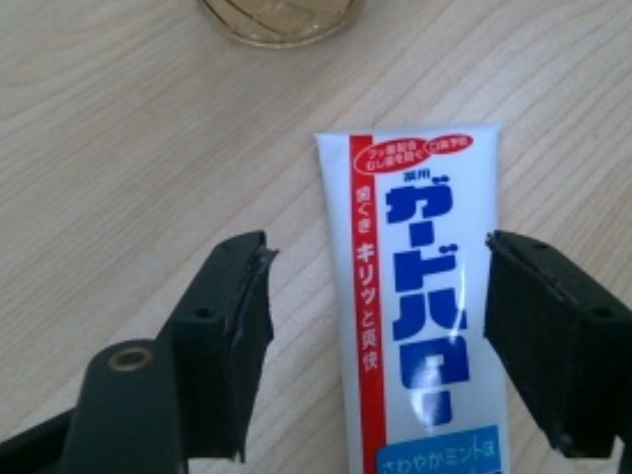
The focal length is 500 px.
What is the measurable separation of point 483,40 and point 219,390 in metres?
0.165

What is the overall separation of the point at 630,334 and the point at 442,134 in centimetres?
10.5

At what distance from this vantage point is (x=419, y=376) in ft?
0.411

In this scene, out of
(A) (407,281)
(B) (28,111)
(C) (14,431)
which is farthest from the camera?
(B) (28,111)

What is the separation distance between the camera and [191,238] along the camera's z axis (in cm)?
17.2

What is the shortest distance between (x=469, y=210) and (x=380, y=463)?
7.5cm

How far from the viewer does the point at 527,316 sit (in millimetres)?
83

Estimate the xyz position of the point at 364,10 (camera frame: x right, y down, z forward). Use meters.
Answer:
(0.019, -0.087, 0.191)

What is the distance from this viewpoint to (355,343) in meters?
0.135

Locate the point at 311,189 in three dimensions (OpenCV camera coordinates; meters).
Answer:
(-0.001, -0.016, 0.174)

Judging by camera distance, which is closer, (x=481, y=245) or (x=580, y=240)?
(x=481, y=245)

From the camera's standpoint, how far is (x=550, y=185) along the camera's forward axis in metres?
0.168

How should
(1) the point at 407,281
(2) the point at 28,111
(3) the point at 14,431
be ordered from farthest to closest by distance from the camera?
(2) the point at 28,111, (3) the point at 14,431, (1) the point at 407,281

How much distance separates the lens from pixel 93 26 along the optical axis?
0.197m

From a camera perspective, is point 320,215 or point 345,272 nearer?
point 345,272

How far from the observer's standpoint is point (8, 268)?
17.4 cm

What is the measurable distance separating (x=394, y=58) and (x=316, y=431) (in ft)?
0.436

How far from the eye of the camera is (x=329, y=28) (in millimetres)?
186

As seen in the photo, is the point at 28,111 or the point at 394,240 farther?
the point at 28,111

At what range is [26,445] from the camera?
6.4 cm

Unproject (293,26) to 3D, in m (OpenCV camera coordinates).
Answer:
(-0.008, -0.075, 0.178)

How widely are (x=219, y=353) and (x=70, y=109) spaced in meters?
0.155

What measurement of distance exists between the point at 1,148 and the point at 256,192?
0.321 ft
